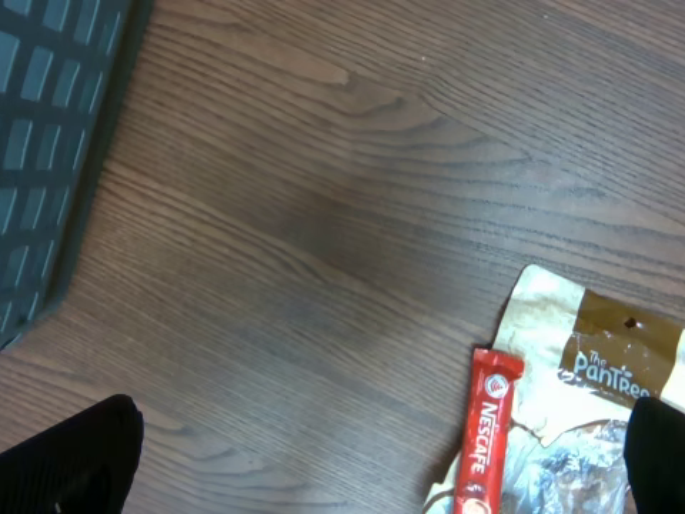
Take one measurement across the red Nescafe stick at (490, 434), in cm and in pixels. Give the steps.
Physical size: about 2.6 cm
Edge pixels: (466, 431), (506, 436)
Size in the image = sqrt((506 - 466)^2 + (436 - 431)^2) = 40 px
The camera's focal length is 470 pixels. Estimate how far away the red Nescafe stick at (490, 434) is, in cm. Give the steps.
Distance from the camera = focal length * physical size / size in the image = 470 * 2.6 / 40 = 30.6 cm
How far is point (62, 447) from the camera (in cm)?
7.1
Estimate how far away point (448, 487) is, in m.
0.324
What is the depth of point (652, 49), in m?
0.293
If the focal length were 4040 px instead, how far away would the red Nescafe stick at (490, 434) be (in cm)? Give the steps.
Distance from the camera = focal length * physical size / size in the image = 4040 * 2.6 / 40 = 262.6 cm
